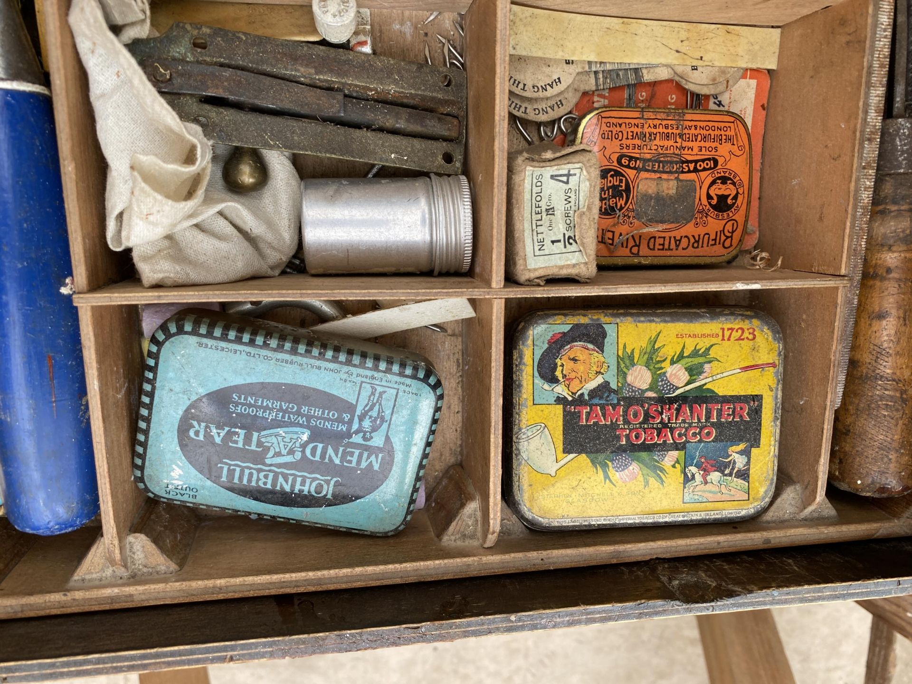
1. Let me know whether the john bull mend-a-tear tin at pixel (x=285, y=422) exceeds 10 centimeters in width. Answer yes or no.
no
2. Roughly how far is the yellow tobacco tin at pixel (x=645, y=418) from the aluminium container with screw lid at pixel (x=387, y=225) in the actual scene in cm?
11.5 centimeters or so.
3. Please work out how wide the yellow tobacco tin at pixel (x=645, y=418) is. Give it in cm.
Around 7.6 centimeters, I'd say.
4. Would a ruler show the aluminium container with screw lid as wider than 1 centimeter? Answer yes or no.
yes
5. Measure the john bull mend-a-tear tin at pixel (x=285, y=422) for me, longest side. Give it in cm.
I'd say 9.5 centimeters.
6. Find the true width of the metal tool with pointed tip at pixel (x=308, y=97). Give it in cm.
Around 3.4 centimeters, I'd say.
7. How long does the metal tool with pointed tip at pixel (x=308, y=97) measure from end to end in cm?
It's about 11.0 centimeters long.
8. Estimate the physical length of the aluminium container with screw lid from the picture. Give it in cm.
Looks like 5.5 centimeters.
